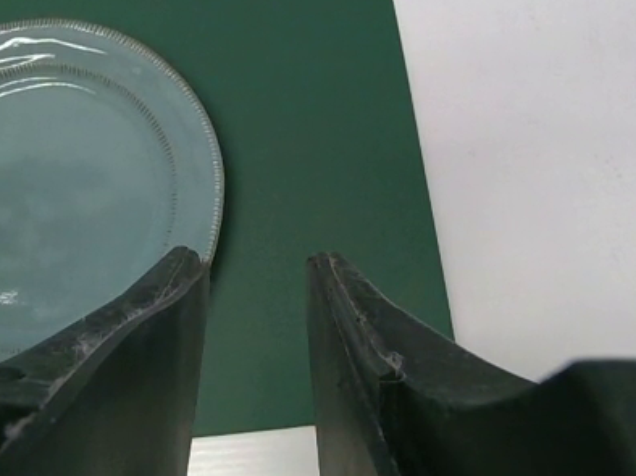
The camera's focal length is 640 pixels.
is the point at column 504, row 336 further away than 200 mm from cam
yes

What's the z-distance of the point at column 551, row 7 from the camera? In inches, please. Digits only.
15.4

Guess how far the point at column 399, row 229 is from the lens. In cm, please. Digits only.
36.1

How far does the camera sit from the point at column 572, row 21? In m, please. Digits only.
0.390

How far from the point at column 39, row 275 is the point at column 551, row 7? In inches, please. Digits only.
13.5

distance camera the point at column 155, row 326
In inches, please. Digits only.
3.7

